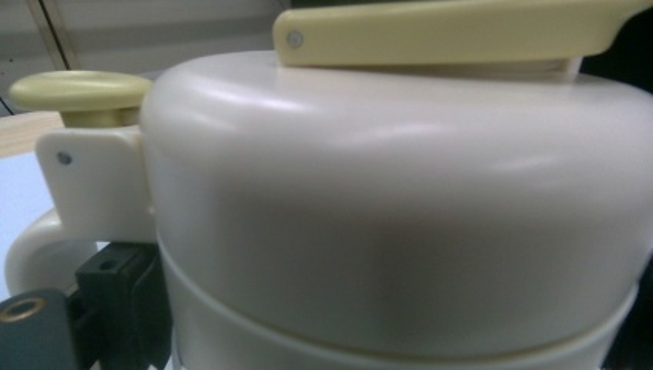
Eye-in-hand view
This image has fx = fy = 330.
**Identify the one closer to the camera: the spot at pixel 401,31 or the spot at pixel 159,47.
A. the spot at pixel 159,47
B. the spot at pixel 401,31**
B

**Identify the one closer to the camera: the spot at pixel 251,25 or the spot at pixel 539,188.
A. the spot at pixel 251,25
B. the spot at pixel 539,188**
B

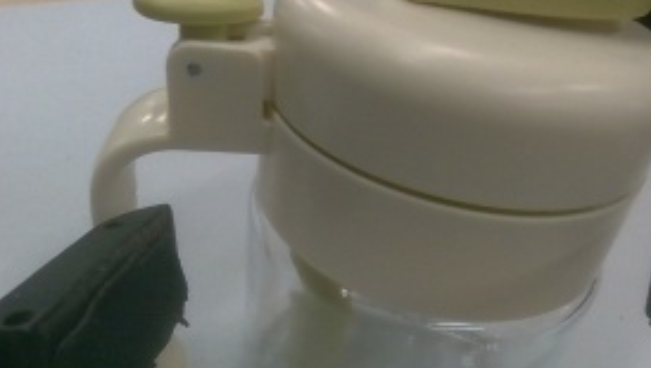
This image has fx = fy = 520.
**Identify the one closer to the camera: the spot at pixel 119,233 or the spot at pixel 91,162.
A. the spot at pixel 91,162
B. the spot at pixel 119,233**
B

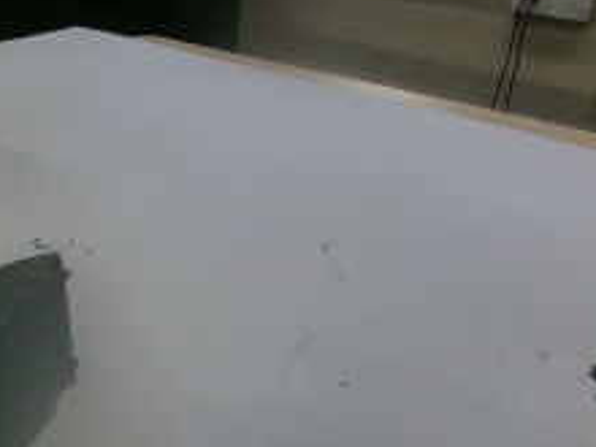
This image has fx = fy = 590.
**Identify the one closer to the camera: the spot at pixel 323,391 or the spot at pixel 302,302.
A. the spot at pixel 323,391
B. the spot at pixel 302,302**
A

